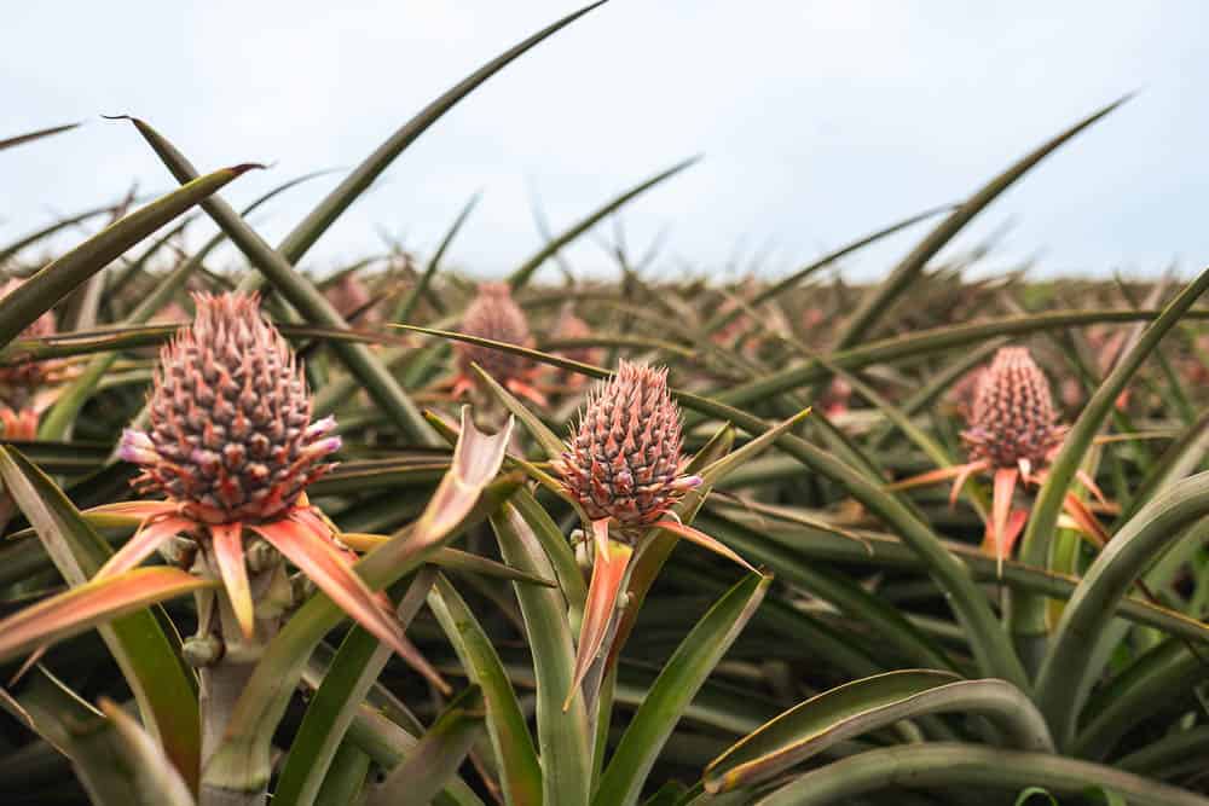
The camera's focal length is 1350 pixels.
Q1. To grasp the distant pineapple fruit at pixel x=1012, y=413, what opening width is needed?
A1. 6.1cm.

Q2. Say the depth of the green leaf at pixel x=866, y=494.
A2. 81.7cm.

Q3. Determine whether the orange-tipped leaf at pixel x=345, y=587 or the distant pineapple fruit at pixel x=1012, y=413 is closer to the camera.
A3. The orange-tipped leaf.

